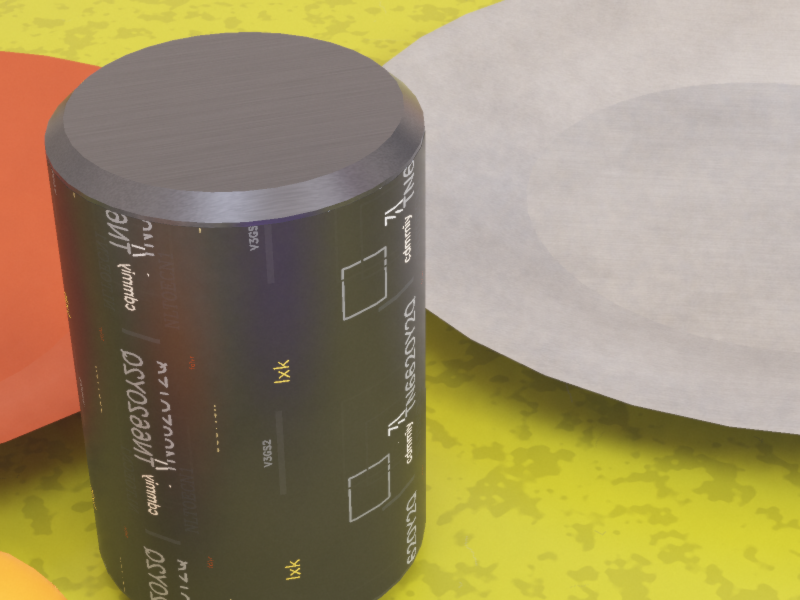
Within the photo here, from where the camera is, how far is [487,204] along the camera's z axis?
0.52 meters

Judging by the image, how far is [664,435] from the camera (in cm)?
44.2

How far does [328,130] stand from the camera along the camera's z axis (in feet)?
1.13

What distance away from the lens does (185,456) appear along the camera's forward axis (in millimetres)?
355

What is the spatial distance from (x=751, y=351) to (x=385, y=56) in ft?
0.67

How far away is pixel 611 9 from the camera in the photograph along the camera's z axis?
608 millimetres

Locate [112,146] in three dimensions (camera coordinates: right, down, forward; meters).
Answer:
(-0.054, -0.029, 0.339)

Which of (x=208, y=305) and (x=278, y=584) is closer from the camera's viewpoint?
(x=208, y=305)

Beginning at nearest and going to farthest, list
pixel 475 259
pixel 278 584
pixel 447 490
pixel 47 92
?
1. pixel 278 584
2. pixel 447 490
3. pixel 475 259
4. pixel 47 92

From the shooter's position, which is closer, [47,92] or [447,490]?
[447,490]

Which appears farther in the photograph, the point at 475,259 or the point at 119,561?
the point at 475,259

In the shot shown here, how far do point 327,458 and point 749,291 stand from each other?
6.73 inches

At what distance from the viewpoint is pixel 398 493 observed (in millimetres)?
381

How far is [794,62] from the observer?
1.946 feet

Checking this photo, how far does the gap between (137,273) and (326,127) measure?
0.04m

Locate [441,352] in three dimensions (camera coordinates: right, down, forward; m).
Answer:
(0.011, 0.014, 0.472)

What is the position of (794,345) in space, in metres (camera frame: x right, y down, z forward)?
(0.101, 0.012, 0.466)

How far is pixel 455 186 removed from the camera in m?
0.52

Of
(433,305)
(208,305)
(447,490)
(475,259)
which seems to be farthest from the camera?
(475,259)

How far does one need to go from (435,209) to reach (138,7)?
7.61 inches

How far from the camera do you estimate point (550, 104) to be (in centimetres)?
57.0

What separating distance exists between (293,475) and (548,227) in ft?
0.58
